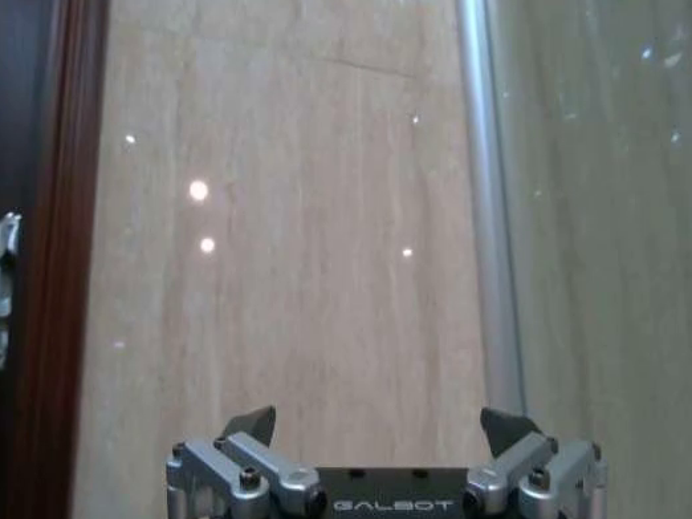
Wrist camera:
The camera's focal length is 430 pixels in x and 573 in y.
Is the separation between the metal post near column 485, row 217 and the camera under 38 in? yep
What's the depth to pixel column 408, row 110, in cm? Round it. 67 cm
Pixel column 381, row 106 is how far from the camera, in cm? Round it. 65 cm
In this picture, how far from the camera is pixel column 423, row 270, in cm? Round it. 61 cm
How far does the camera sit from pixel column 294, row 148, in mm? 599 mm
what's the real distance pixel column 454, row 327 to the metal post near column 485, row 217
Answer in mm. 142 mm
